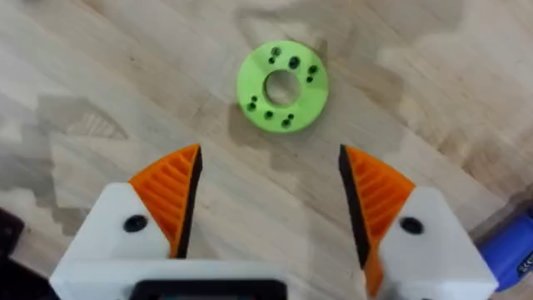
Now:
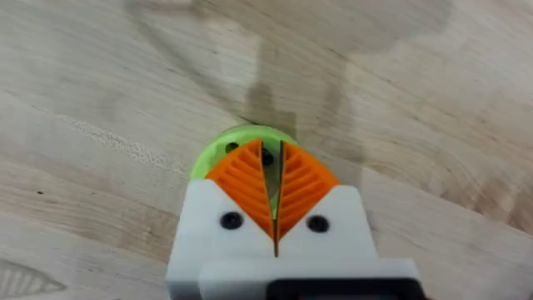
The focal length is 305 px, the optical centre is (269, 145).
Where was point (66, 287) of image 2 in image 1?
[128, 138]
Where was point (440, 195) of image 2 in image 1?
[415, 131]
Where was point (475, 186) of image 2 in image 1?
[443, 131]
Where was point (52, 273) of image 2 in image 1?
[123, 122]
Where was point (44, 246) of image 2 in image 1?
[124, 100]
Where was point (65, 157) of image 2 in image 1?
[156, 36]
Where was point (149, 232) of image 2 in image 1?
[198, 108]
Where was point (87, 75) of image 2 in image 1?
out of view
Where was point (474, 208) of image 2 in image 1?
[439, 149]
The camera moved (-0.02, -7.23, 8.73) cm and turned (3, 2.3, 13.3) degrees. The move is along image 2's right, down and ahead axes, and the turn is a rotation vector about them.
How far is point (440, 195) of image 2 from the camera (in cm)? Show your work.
In image 1: (415, 131)
Lens distortion: small
Without the rotation = (415, 131) rotated by (-3, -2.3, -13.3) degrees = (395, 116)
Shift in y = 116 − 195 = -79 px
Pixels from centre = 116 − 145 = -29 px
Depth = (focal length × move down − pixels from centre × move ahead) / shift = (305 × (-7.23) − (-29) × 8.73) / (-79) = (-2205.15 − (-253.17)) / (-79) = -1951.98 / (-79) = 24.7 cm
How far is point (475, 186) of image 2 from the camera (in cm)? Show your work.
In image 1: (443, 131)
Lens distortion: small
Without the rotation = (443, 131) rotated by (-3, -2.3, -13.3) degrees = (421, 110)
Shift in y = 110 − 186 = -76 px
Pixels from centre = 110 − 145 = -35 px
Depth = (focal length × move down − pixels from centre × move ahead) / shift = (305 × (-7.23) − (-35) × 8.73) / (-76) = (-2205.15 − (-305.55)) / (-76) = -1899.6 / (-76) = 25.0 cm
